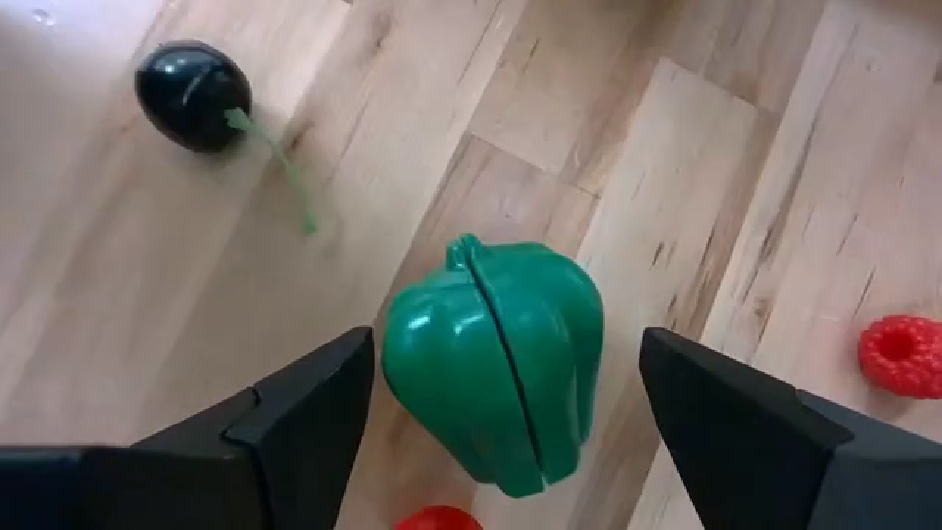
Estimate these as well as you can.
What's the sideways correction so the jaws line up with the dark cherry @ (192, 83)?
7.5 cm to the left
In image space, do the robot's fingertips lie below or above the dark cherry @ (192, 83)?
Below
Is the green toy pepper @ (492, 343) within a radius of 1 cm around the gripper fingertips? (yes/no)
No
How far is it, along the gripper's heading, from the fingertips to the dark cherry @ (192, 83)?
~2.0 cm
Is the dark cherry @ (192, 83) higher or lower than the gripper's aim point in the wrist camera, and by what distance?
5.8 cm up
